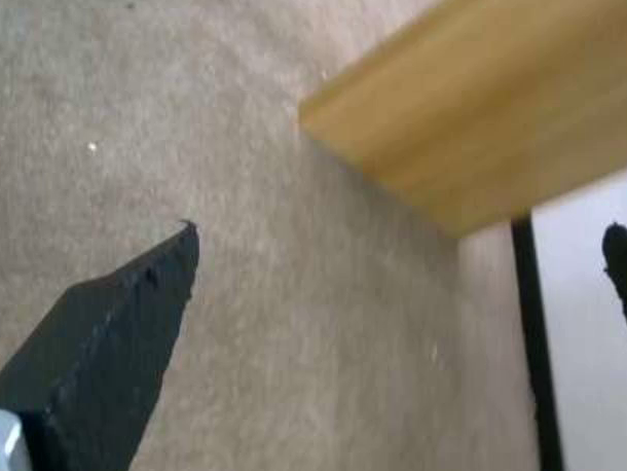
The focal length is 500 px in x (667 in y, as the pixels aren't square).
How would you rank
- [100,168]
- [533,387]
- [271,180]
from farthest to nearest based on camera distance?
[533,387] → [271,180] → [100,168]

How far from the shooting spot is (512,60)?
1.767 feet

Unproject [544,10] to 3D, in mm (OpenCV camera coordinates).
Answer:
(231, -169, 481)

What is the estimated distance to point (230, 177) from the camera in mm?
560

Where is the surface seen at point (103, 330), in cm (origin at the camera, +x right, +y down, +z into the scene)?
(-3.4, 1.2, 8.6)

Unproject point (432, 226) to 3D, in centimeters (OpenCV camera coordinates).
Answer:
(20.8, -1.2, 85.9)

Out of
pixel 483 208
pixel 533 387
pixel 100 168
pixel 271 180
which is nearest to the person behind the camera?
pixel 100 168

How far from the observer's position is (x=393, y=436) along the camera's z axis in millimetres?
664

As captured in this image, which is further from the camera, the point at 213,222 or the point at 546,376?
the point at 546,376

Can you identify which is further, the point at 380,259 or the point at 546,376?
the point at 546,376

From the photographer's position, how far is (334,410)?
0.596 m

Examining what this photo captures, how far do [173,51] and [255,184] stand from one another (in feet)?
0.442

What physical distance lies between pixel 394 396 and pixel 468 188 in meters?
0.274

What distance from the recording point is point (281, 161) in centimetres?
62.3

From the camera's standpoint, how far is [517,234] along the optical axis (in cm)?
111.2

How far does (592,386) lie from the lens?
93.0 centimetres

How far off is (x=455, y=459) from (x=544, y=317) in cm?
40.4

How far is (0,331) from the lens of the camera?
1.255ft

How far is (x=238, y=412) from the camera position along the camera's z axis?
50.5 cm

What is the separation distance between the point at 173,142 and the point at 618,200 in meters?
0.889

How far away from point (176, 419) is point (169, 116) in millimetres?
222

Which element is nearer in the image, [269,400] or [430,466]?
[269,400]

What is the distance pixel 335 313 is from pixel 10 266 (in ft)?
1.155
